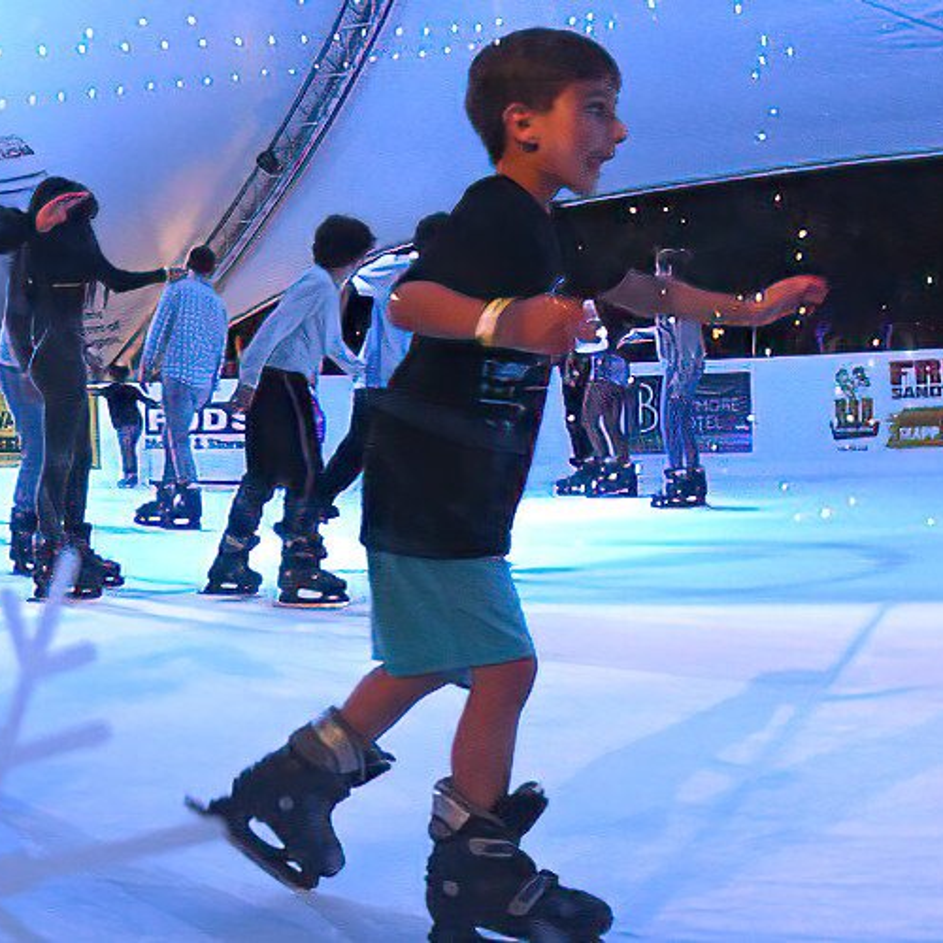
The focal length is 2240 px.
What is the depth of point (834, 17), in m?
4.47
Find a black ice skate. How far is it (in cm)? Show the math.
Pixel: (297, 798)
Endpoints: (248, 859), (357, 732)
Size in pixels = √((357 - 248)² + (859 - 732)²) = 167 px
True size ≈ 30.7 cm
Distance = focal length · true size / size in pixels = 2240 · 30.7 / 167 = 411.8 cm
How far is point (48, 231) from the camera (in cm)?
461.8
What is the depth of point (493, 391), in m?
4.18
